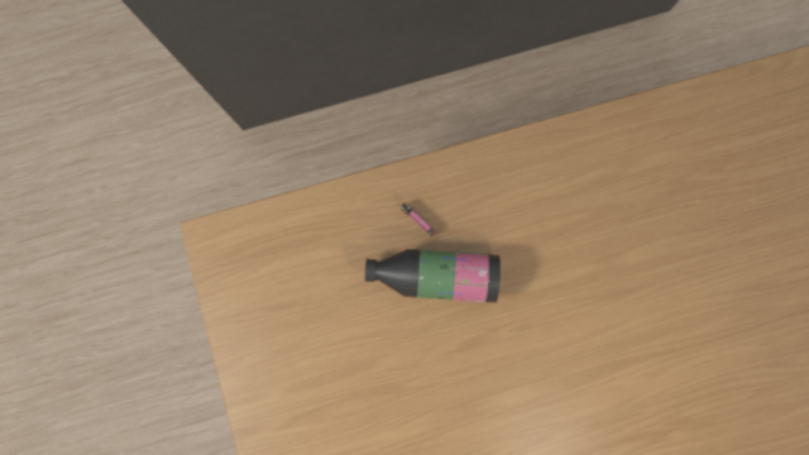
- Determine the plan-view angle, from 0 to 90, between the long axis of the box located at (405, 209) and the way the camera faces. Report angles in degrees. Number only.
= 45
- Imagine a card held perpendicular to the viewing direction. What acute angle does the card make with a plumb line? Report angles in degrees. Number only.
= 83
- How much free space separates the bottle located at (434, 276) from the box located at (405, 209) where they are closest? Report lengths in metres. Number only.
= 0.021
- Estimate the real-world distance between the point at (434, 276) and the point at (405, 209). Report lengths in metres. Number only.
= 0.106
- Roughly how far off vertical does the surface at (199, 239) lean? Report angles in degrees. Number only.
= 90
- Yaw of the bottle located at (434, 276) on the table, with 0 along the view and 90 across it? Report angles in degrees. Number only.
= 84
